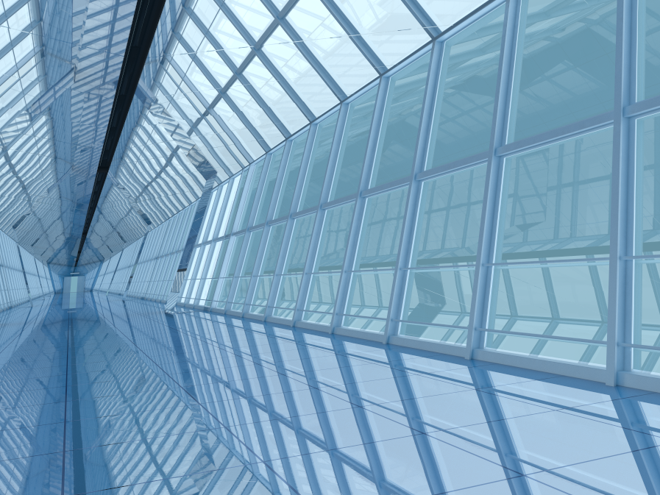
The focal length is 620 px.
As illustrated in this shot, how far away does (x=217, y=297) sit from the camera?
20320 mm

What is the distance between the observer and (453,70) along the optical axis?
140 feet

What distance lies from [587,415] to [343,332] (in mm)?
6262

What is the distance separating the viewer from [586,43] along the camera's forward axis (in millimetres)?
47748

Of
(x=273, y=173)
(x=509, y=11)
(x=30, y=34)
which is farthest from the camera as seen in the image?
(x=273, y=173)

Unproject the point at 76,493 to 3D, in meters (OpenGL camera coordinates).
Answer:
(-1.25, -1.16, -3.58)

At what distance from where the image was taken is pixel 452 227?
38687 millimetres

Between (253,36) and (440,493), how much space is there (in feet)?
18.8

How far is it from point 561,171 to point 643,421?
1741 inches

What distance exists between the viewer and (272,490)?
342 cm

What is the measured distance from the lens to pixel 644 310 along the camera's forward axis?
154 ft

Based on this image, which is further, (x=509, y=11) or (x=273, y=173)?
(x=273, y=173)

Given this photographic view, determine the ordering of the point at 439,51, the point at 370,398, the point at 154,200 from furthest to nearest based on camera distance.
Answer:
the point at 154,200, the point at 439,51, the point at 370,398

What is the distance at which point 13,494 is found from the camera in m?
3.64

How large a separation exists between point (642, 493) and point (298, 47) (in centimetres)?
672

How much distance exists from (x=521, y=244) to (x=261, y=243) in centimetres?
2946

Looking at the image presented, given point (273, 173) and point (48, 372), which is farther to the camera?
point (273, 173)

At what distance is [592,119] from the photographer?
6.02 metres

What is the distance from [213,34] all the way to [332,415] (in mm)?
4354

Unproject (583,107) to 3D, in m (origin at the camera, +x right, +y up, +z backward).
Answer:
(19.62, 10.51, -47.03)

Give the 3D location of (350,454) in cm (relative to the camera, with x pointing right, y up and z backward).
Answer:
(12, -109, -393)

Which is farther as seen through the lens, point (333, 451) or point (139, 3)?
point (139, 3)

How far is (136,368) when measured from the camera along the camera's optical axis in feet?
26.6
